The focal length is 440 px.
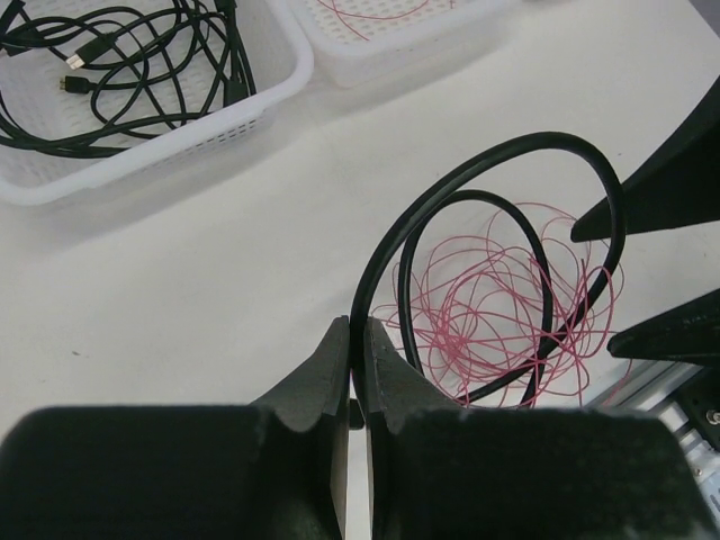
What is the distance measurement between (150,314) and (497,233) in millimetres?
350

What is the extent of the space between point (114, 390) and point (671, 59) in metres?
0.715

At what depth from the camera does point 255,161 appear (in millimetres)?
452

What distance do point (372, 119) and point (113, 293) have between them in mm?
313

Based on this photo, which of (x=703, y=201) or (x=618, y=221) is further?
(x=703, y=201)

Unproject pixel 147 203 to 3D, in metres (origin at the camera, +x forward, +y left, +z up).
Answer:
(0.434, 0.199, 0.076)

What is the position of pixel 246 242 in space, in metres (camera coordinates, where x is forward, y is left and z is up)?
(0.433, 0.102, 0.037)

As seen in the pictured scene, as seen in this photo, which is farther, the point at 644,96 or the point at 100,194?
the point at 644,96

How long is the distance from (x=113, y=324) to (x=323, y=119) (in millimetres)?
290

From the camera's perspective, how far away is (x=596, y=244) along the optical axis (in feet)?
1.500

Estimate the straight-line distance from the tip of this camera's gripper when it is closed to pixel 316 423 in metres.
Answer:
0.087

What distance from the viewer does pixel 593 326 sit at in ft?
1.442

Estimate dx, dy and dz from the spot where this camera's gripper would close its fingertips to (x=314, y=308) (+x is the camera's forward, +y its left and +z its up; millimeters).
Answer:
(274, 33, -10)

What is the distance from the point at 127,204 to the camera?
43.2cm

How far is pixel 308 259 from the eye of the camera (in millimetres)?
433

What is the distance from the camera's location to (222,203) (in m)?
0.440

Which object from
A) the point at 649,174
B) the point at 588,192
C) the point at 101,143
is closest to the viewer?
the point at 649,174

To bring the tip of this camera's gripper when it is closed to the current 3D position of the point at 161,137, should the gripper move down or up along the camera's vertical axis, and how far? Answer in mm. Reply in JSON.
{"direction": "up", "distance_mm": 126}

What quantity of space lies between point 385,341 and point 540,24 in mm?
557

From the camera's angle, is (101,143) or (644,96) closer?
(101,143)

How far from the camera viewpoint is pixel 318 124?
1.530ft

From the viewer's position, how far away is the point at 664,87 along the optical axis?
0.509m

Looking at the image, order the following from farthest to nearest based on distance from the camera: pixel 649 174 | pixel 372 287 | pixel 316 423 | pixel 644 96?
1. pixel 644 96
2. pixel 649 174
3. pixel 372 287
4. pixel 316 423

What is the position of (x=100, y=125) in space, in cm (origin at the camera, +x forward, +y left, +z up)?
(43.8, 24.8, 15.5)

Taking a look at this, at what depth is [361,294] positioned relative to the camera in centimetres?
13.5

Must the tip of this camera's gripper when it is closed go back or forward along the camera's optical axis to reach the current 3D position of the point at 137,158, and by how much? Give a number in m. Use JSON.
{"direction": "forward", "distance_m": 0.182}

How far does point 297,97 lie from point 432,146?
15.4 centimetres
